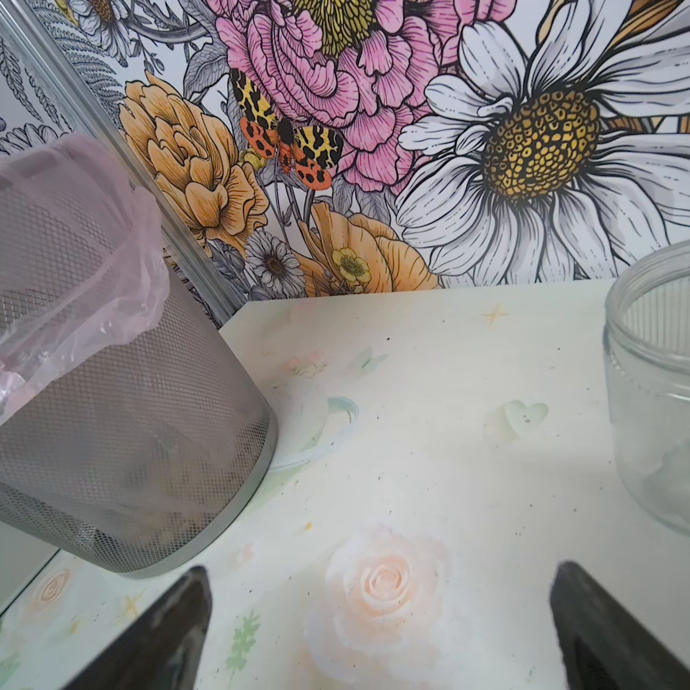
Q1. Sideways and up-down adjustment to point the claw at the pink liner @ <126, 256>?
A: 181 millimeters left; 28 millimeters up
B: 181 millimeters left; 28 millimeters down
C: 181 millimeters right; 28 millimeters up
D: 181 millimeters right; 28 millimeters down
A1. A: 181 millimeters left; 28 millimeters up

Q2. Along the line the hand is pointing, how far ahead of the fingertips does the pink liner @ <126, 256> lie?
A: 354 millimeters
B: 209 millimeters
C: 601 millimeters
D: 1020 millimeters
A2. B: 209 millimeters

